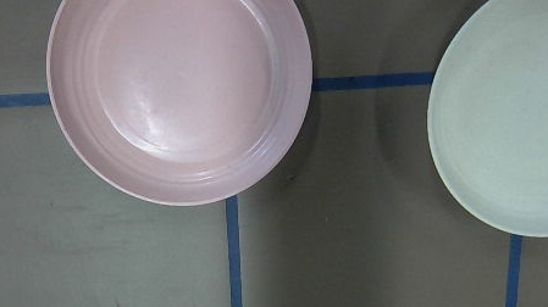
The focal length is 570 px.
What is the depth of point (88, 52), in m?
0.451
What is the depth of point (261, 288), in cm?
51.2
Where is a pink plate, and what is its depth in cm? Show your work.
Location: (181, 61)
Edge pixels: (48, 68), (311, 68)
Apparent span = 311 - 48 = 263 px
Actual span ≈ 20.4 cm
Depth = focal length · actual span / apparent span = 570 · 20.4 / 263 = 44.2 cm
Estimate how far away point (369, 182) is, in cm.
48.2
